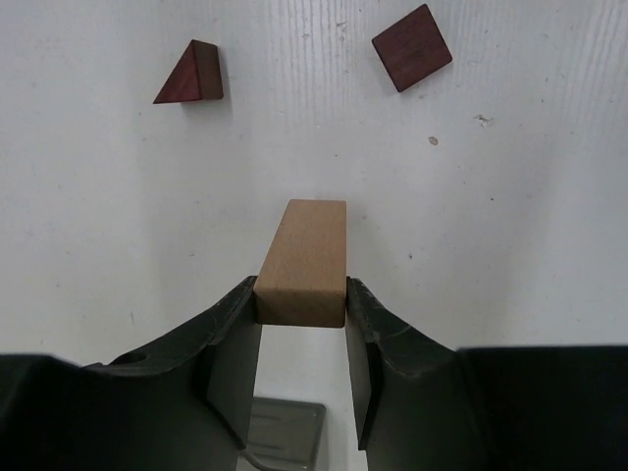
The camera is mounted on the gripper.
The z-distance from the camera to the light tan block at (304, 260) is 138 mm.
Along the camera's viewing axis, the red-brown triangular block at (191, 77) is 195 mm out.
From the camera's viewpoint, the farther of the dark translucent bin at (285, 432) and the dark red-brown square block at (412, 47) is the dark translucent bin.
